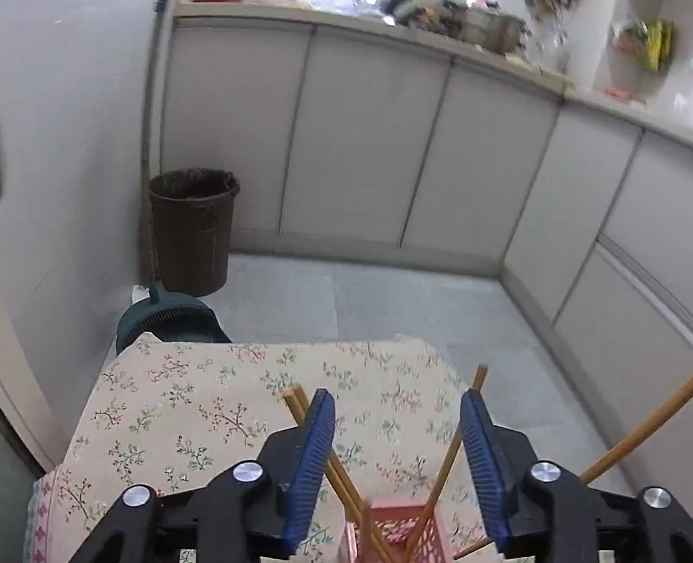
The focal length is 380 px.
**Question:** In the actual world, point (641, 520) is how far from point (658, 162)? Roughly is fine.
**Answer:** 957 mm.

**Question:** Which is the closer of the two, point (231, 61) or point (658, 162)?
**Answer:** Point (658, 162).

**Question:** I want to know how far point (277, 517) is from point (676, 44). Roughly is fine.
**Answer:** 1892 mm.

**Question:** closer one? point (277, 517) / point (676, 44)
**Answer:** Point (277, 517).

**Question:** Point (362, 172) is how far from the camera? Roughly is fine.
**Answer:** 1128 mm.

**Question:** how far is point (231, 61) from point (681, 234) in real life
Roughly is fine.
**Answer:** 1197 mm.

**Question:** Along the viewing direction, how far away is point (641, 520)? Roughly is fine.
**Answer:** 50 mm.

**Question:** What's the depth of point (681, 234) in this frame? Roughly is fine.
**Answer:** 587 mm.

